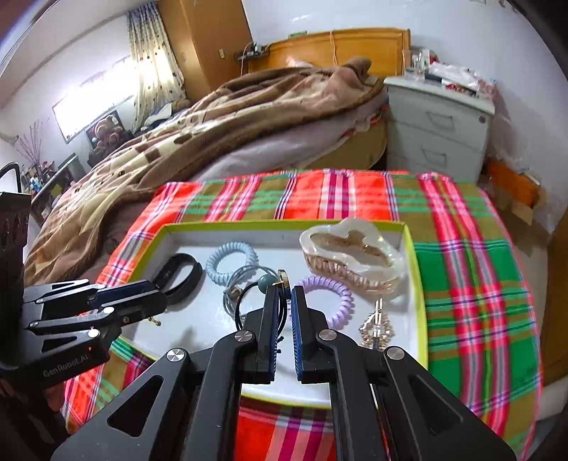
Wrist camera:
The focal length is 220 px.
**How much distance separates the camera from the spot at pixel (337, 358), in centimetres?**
6.3 centimetres

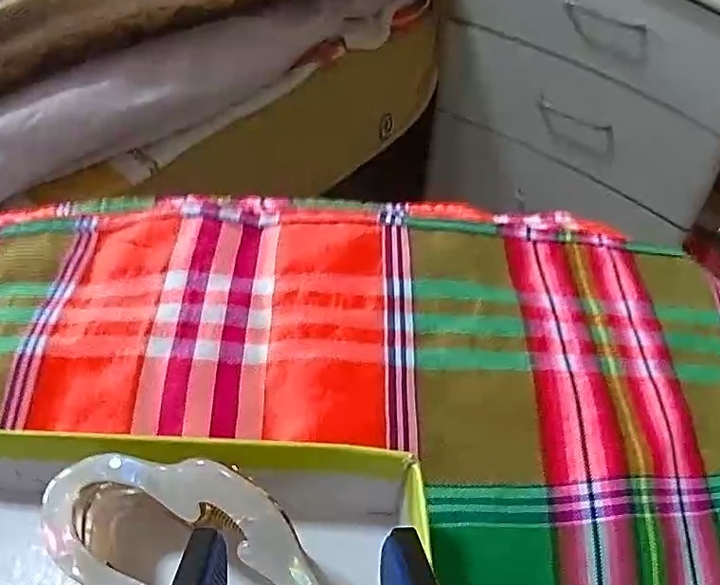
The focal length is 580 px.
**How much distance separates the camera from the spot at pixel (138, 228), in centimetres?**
23.6 centimetres

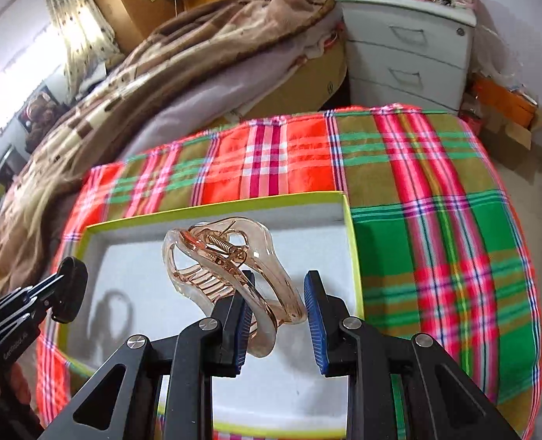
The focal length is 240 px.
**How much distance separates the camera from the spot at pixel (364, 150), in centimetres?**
20.4 centimetres

